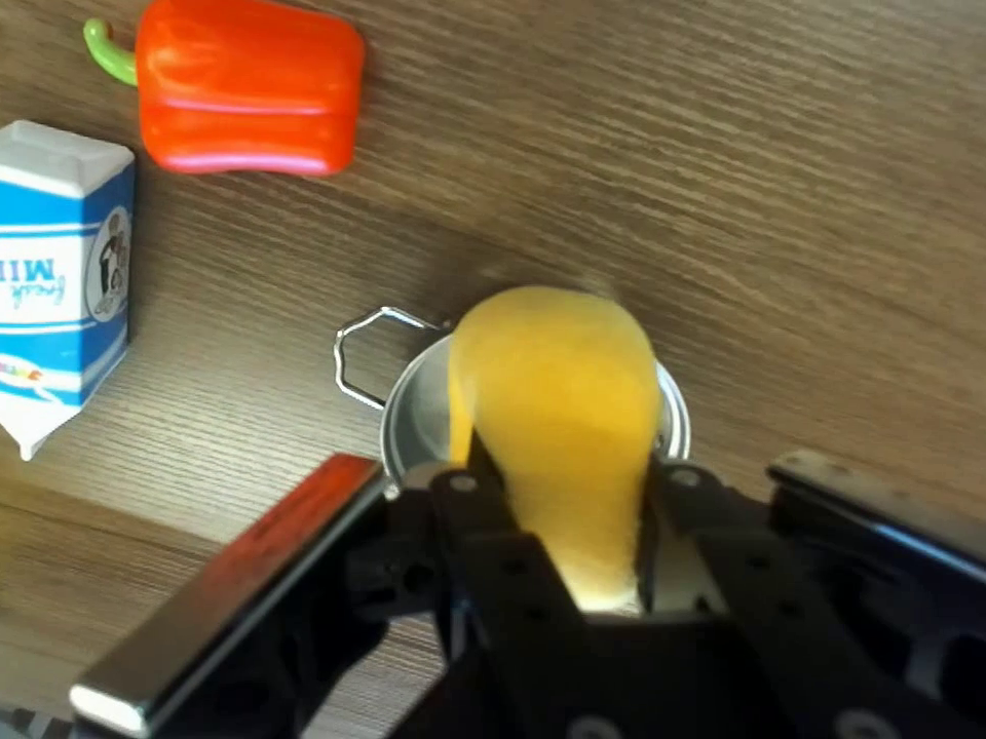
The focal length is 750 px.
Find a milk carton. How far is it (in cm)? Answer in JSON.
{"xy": [40, 181], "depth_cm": 20.5}
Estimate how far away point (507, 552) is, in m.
0.102
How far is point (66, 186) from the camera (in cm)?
20.6
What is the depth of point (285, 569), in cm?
10.4
